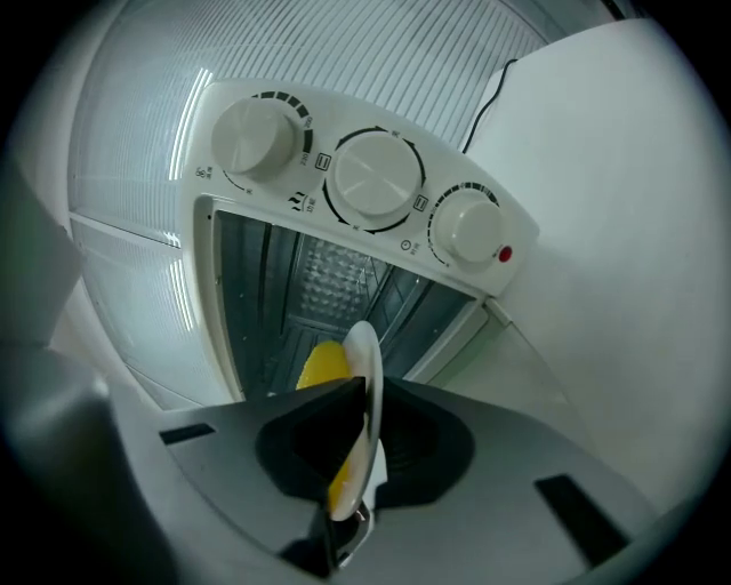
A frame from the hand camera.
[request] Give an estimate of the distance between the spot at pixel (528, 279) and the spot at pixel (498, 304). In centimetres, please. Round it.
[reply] ~4 cm
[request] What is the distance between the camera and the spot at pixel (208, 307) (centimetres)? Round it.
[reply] ~11 cm
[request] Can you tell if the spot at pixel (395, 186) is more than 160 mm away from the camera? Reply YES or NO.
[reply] NO
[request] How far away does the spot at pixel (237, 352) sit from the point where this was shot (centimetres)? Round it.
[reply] ~17 cm
